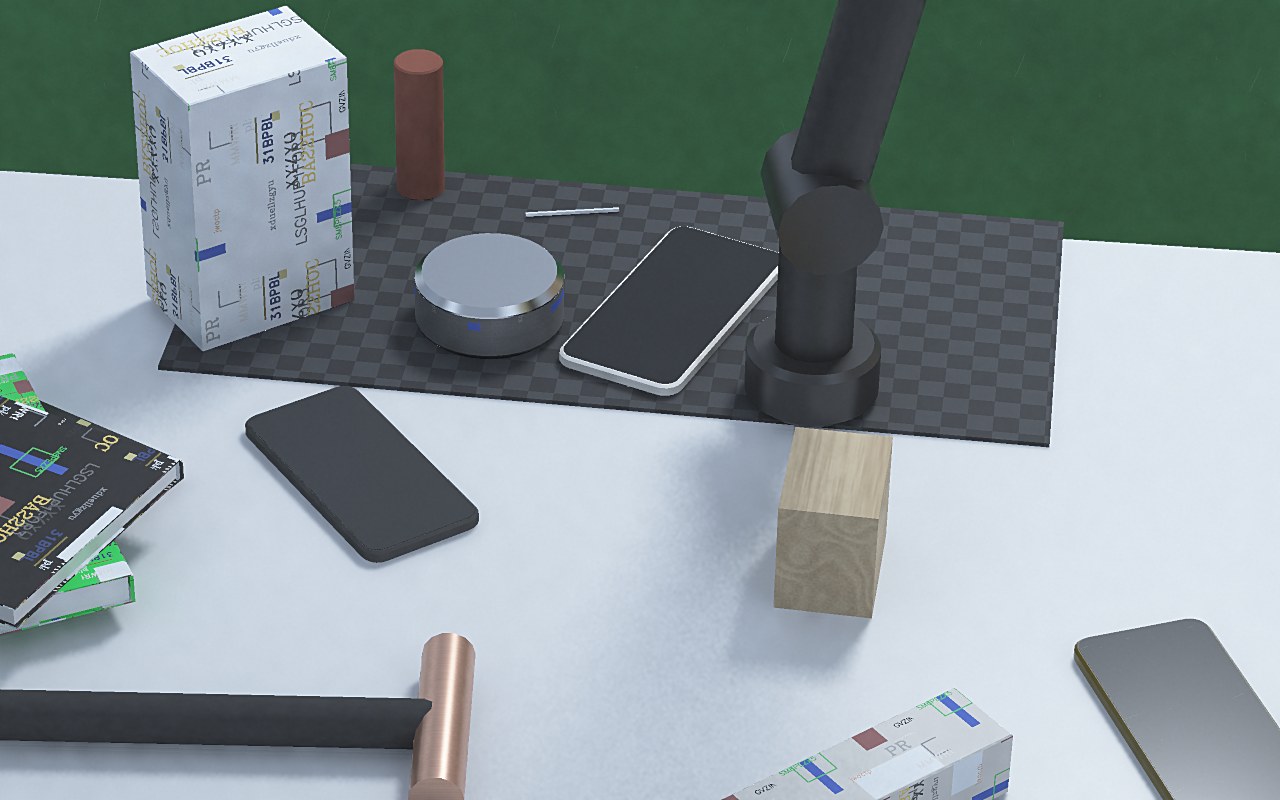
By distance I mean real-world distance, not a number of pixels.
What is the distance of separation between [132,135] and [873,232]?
0.835 metres

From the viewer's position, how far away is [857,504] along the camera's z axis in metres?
1.916

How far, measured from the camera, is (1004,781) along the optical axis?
182.7 cm

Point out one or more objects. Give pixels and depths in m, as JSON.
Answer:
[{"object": "phone", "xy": [361, 474], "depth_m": 2.024}]

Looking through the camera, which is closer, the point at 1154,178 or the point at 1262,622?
the point at 1262,622

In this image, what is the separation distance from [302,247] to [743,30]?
553 millimetres

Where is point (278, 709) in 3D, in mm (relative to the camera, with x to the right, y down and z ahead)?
(-176, 151, 1838)

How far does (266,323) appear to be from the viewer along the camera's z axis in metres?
2.141

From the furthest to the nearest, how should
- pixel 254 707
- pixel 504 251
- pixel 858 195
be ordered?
pixel 504 251 > pixel 858 195 > pixel 254 707

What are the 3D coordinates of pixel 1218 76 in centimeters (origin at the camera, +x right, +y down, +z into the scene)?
(39.5, -22.1, 257.1)

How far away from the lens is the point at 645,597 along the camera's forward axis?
1954 mm

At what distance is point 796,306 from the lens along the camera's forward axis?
204.7 cm

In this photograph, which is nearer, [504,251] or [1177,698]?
[1177,698]

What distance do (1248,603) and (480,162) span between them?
872mm

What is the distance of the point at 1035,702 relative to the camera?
1890 mm

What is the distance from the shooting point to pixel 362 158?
2674 millimetres

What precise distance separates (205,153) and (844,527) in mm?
420

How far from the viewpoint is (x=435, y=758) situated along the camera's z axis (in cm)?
180.7
